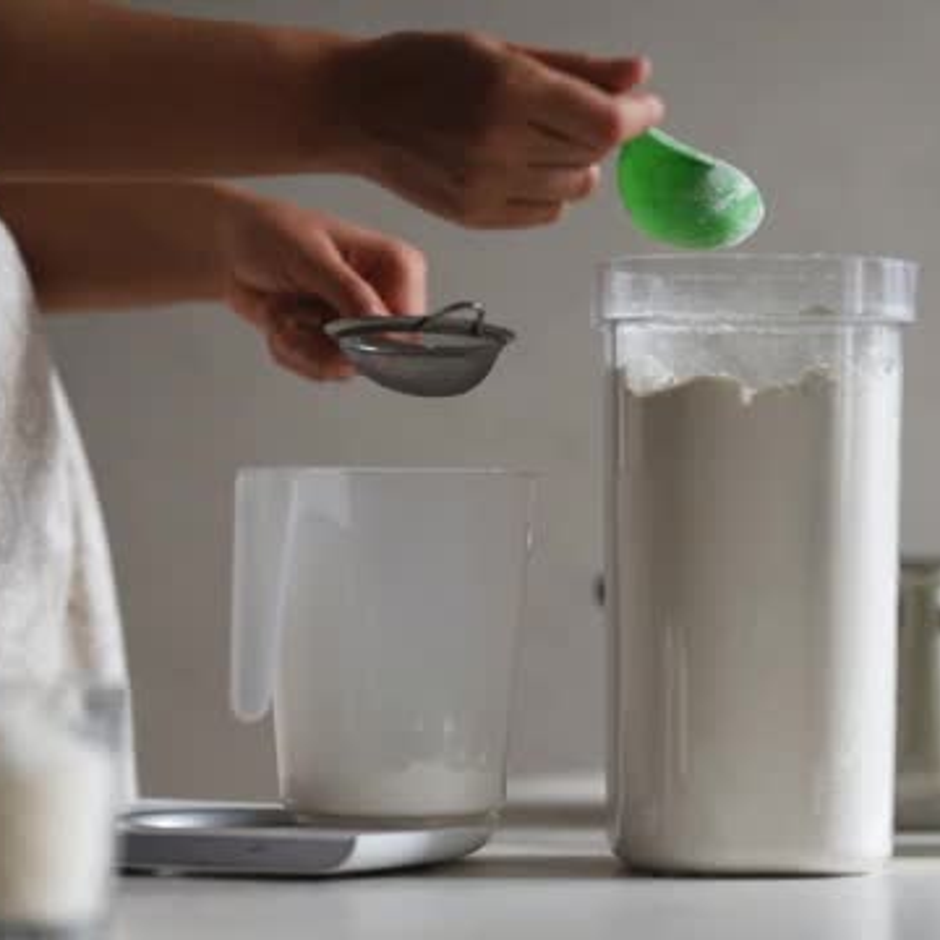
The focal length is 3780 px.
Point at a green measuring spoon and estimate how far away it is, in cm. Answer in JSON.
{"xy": [685, 194], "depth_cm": 156.4}
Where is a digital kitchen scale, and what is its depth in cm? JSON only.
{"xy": [278, 842], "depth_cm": 148.0}
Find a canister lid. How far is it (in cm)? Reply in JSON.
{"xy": [758, 291], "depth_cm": 154.6}
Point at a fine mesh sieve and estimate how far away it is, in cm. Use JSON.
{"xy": [424, 348], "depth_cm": 166.8}
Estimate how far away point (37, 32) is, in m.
1.51
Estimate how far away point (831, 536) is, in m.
1.53
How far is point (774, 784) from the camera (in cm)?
151.4
